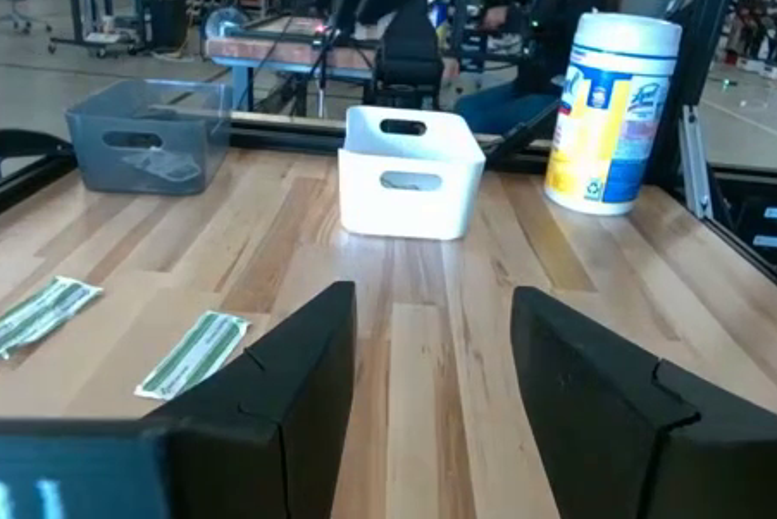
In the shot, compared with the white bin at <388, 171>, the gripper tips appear lower.
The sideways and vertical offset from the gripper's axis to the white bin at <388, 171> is 2 cm left and 8 cm down.
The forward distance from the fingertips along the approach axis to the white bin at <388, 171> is 40 cm.
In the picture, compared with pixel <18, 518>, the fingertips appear higher.
